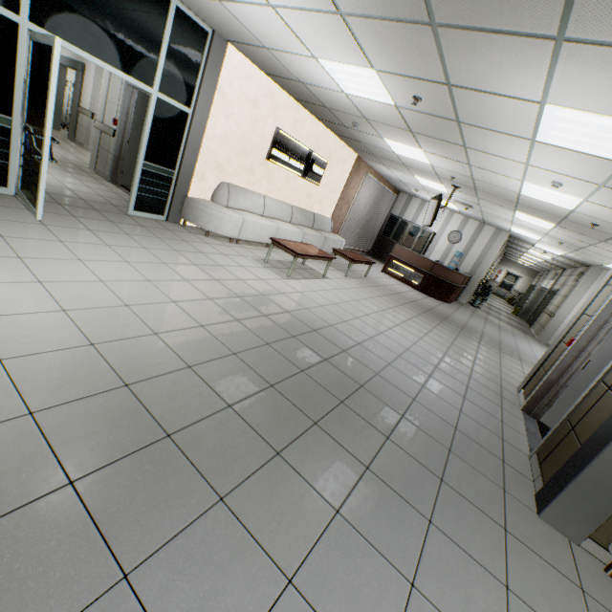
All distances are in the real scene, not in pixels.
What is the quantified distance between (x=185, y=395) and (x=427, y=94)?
4533 millimetres

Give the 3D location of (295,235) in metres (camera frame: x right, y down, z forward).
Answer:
(-0.27, -1.88, 8.17)

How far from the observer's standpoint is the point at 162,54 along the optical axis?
4.69m

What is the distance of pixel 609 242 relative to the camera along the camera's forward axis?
713 centimetres

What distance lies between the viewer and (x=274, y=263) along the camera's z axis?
6.56 m

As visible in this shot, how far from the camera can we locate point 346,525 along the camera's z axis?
1790 millimetres

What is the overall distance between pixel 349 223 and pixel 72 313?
419 inches

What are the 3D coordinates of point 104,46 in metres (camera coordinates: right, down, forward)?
(-2.74, -3.54, 4.17)

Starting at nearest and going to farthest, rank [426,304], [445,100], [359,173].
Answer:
1. [445,100]
2. [426,304]
3. [359,173]

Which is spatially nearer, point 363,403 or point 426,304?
point 363,403

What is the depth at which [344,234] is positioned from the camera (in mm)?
12117

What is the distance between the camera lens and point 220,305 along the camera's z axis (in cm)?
371

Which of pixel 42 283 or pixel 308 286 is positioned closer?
pixel 42 283

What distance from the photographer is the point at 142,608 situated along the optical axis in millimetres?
1154

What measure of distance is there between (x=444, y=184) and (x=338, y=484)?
8.98 m

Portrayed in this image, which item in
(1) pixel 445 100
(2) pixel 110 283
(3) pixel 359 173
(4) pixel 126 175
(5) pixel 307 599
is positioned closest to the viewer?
(5) pixel 307 599

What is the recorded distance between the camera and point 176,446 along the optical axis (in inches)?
71.2

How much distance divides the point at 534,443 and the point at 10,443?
492 cm

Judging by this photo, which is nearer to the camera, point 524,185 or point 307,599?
point 307,599

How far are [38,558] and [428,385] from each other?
12.8ft

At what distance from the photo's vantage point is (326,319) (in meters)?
4.73

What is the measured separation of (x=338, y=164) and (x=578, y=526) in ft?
31.3

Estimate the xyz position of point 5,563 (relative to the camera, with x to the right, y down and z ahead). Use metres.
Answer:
(-1.10, 0.94, 1.12)
